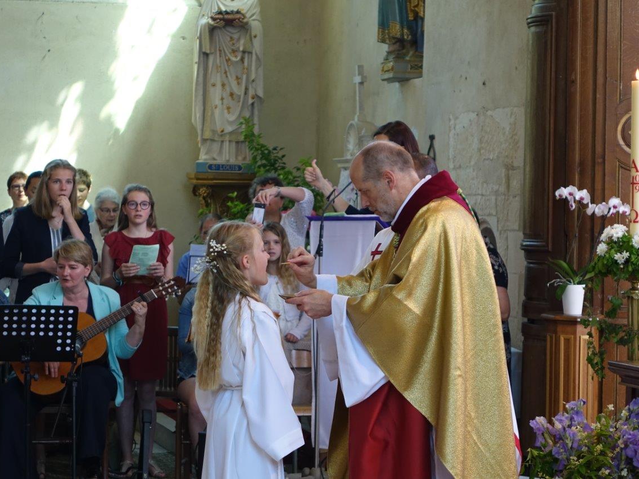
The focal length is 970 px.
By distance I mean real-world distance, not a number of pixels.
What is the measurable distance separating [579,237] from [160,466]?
3464 mm

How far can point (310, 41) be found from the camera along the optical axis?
1245cm

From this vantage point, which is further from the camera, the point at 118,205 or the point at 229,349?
the point at 118,205

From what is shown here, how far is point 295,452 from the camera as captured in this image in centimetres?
572

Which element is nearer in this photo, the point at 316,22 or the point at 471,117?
the point at 471,117

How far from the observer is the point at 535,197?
4.76 m

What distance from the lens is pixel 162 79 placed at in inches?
476

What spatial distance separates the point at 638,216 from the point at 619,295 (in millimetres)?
741

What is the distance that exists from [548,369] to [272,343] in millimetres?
1321

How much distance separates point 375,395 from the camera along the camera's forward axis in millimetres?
3432

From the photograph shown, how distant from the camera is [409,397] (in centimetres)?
335

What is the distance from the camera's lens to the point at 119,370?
5891mm

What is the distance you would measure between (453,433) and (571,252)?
59.6 inches

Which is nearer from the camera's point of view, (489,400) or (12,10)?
(489,400)

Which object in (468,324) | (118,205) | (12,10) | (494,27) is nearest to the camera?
(468,324)

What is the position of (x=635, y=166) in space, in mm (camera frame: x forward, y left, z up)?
(3685, -1198, 277)

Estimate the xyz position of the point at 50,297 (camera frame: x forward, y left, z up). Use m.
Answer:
(5.81, 1.61, -0.35)

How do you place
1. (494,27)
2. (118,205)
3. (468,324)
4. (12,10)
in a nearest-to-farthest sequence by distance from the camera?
(468,324), (494,27), (118,205), (12,10)

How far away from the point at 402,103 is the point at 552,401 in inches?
184

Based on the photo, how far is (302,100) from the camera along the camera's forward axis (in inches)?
492

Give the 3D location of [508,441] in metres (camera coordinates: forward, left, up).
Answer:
(3.41, -0.66, -0.71)

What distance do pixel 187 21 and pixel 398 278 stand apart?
929 centimetres

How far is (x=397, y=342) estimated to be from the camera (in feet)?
11.0
